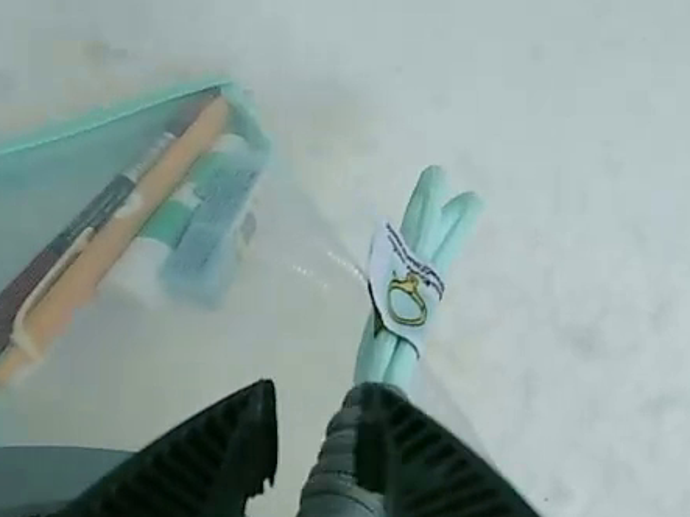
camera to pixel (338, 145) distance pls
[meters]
0.320 m
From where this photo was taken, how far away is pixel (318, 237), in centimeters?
31.3 cm
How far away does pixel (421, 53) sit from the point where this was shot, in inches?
13.0 in
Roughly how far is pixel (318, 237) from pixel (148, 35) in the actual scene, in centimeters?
12.0 cm
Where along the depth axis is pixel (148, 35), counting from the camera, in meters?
0.318 m
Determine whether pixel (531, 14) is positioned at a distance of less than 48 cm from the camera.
yes
